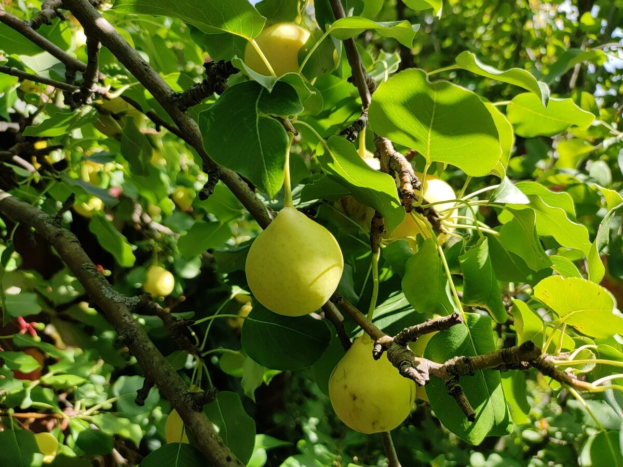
Query: Quick one: depth of the brown twig seen at (x=337, y=323), in cm?
Result: around 40.9 centimeters
Query: How far from the camera would you say the green leaf seen at (x=436, y=121) is, in cm?
Result: around 32.4 centimeters
Query: quick q: the branch with lichen seen at (x=454, y=364) under 80 centimeters from the cam?
Result: yes
Query: So how far away from us is the ripening pear seen at (x=293, y=264) in this picture, in cm?
Result: around 33.8 centimeters
Query: distance the green leaf seen at (x=436, y=121) and the brown twig seen at (x=337, y=323)
Use cm.
Result: around 13.9 centimeters
Query: What's the as-the-crow-flies distance from the branch with lichen seen at (x=454, y=364) to the ripening pear seen at (x=293, y=264), in cm?
Result: around 8.7 centimeters
Query: I'd like the distance from the camera to the pear stem seen at (x=287, y=175). Use cm.
Result: around 35.3 centimeters
Query: Camera-to-point at (x=563, y=227) range, in cm?
Result: around 36.9 centimeters
